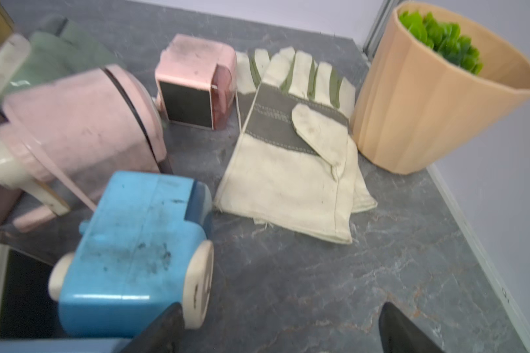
The left/right displacement of the tan plant pot at (423, 112) relative to the tool tip is 126 millimetres right.
The straight-line distance between the gripper tips and the blue sharpener at (139, 245) is 78 millimetres.
In the gripper's frame, the tan plant pot at (423, 112) sits relative to its pointing line, up or down, at 60 millimetres up.
Along the gripper's pointing direction, the tan plant pot at (423, 112) lies ahead of the fingertips by 142 millimetres.
